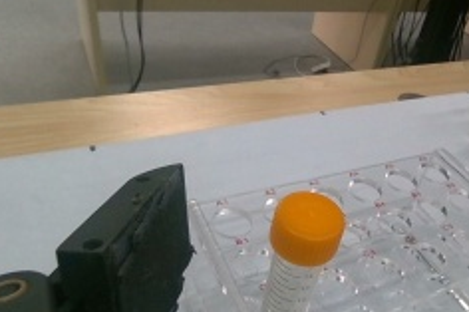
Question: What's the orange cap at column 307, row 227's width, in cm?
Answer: About 1.9 cm, judging by the image.

